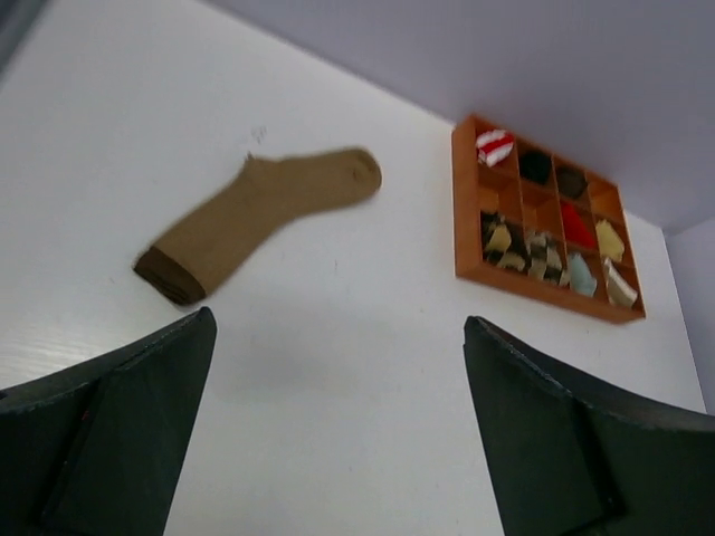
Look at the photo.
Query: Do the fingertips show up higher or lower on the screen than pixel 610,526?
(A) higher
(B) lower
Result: A
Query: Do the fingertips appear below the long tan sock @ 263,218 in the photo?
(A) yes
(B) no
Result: A
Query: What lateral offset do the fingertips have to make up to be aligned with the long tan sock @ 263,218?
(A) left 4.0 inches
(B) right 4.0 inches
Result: A
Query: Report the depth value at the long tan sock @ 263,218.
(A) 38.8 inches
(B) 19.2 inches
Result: B
